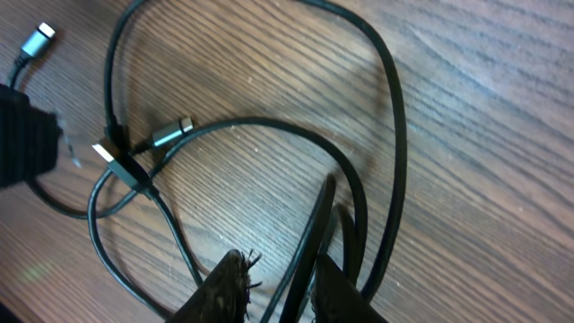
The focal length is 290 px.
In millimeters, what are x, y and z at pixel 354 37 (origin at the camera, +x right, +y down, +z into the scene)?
(37, -64, 151)

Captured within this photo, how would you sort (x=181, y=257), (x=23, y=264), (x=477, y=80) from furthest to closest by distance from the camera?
(x=23, y=264), (x=181, y=257), (x=477, y=80)

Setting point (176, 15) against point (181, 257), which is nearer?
point (176, 15)

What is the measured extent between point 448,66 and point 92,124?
0.759 ft

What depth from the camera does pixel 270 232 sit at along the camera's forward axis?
18.2 centimetres

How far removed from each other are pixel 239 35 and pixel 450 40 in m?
0.111

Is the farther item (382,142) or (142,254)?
(142,254)

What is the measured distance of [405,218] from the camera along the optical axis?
15.7cm

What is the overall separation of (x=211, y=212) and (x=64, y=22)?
6.71 inches

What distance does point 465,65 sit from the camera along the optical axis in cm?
13.8

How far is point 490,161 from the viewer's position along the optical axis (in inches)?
5.57

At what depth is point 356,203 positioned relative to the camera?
0.529ft

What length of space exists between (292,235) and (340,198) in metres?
0.038

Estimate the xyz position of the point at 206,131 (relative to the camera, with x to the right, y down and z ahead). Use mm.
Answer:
(-48, -18, 182)

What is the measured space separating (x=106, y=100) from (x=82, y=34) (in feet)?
0.163

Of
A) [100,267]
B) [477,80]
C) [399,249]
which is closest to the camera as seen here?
[477,80]

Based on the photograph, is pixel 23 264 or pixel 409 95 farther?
pixel 23 264

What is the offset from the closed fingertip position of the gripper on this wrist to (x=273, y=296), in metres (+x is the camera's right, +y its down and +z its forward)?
(-0.007, 0.054, 0.093)

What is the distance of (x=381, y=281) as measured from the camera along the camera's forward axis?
0.544ft

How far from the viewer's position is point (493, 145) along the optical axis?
140mm

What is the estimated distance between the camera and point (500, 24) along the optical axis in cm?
13.2

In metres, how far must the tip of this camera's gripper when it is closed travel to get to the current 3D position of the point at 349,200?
0.080

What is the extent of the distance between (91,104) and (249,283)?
16.9 centimetres

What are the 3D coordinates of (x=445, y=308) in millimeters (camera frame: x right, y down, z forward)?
(88, 81, 158)

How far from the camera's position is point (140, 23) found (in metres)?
0.186

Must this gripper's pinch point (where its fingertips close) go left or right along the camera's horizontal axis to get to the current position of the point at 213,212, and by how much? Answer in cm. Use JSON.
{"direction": "left", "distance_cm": 4.6}

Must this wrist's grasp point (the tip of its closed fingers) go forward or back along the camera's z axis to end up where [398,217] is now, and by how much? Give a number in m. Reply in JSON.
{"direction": "forward", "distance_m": 0.063}
